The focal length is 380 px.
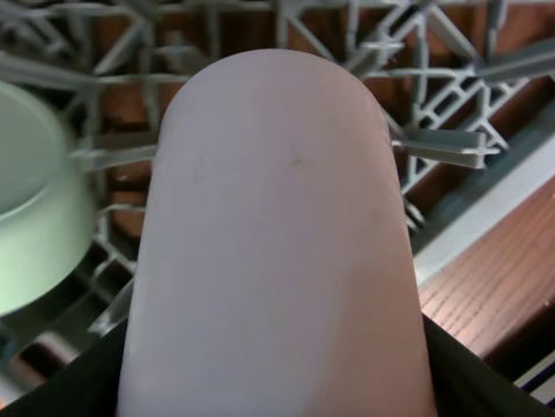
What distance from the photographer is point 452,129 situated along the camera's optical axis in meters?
0.215

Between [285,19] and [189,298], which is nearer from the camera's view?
[189,298]

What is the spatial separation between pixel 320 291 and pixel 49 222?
0.135m

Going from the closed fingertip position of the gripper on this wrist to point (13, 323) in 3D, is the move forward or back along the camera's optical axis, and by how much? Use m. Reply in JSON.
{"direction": "forward", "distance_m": 0.088}

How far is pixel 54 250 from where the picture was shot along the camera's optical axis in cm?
16.5

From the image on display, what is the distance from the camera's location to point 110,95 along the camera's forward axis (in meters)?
0.222

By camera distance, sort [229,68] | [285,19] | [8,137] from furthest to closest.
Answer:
[285,19]
[8,137]
[229,68]

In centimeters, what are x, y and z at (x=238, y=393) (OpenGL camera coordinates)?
(-0.7, -3.1, -6.3)

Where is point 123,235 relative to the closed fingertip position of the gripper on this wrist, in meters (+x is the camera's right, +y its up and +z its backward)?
(-0.097, 0.017, -0.145)

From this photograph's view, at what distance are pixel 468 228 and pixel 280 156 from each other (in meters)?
0.180

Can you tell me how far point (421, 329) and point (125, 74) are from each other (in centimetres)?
20.8

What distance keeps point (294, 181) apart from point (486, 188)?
6.98 inches

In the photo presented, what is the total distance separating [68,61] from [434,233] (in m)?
0.236

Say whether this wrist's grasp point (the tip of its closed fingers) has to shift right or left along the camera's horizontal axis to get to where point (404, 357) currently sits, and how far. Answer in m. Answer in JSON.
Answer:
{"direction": "right", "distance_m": 0.028}

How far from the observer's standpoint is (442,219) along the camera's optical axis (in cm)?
22.4

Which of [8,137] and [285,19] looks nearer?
[8,137]

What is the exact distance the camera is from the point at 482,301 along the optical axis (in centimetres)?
25.0

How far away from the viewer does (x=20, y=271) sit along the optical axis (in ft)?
0.510

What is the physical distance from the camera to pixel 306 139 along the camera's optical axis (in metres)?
0.084

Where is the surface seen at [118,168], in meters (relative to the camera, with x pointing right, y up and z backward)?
(-0.099, 0.025, -0.229)

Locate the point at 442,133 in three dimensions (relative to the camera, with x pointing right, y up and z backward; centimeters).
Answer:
(8.9, 4.1, -20.5)

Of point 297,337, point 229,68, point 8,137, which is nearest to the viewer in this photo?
point 297,337

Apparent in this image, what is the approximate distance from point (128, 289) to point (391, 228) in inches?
8.16

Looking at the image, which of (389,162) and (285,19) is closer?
(389,162)

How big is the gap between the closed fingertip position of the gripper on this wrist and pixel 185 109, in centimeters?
6.3

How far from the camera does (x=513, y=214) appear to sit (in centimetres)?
23.6

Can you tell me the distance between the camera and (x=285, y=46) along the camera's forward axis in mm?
206
